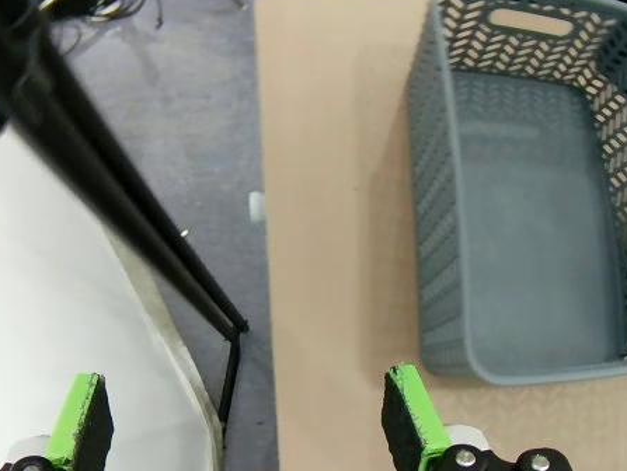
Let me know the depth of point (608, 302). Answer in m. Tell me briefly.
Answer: 0.409 m from the camera.
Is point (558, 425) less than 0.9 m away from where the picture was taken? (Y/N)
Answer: Y
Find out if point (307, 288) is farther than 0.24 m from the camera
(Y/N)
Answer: Y
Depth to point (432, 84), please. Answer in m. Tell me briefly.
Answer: Estimated at 0.359 m.
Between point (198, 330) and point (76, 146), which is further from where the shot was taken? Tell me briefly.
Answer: Farther: point (198, 330)
